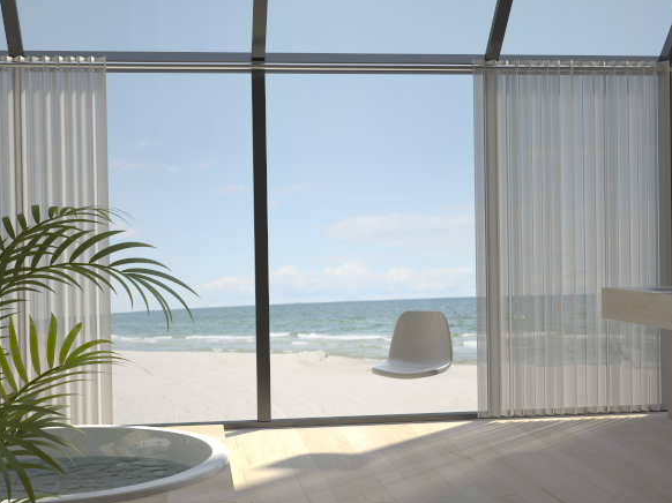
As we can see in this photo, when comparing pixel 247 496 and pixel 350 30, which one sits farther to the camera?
pixel 350 30

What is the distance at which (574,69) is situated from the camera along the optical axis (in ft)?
19.6

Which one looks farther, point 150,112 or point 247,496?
point 150,112

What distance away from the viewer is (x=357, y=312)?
16.2 metres

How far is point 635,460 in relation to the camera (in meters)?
4.85

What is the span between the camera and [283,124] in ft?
53.0

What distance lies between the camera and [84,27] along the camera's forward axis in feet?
50.8

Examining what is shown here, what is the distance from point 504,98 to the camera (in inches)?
233

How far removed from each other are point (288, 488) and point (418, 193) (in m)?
12.1

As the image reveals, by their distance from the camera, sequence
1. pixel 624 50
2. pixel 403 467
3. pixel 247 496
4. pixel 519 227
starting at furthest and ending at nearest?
1. pixel 624 50
2. pixel 519 227
3. pixel 403 467
4. pixel 247 496

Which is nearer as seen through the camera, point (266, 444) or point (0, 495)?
point (0, 495)

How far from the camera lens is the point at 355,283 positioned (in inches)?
639

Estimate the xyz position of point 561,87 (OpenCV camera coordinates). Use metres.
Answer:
(1.33, -0.97, 6.02)

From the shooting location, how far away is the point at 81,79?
5.60m

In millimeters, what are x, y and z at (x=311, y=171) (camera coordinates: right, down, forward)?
(-394, -1270, 16195)

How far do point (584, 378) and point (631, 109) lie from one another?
63.7 inches

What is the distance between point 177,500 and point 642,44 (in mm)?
13758

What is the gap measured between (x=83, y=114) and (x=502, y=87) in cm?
238

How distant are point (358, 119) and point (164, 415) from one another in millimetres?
5561

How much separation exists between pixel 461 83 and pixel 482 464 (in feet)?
39.3

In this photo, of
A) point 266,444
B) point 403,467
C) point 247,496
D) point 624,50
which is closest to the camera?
point 247,496

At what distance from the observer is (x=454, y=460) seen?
16.1ft

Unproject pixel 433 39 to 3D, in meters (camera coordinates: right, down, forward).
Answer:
(1.54, -3.34, 16.16)
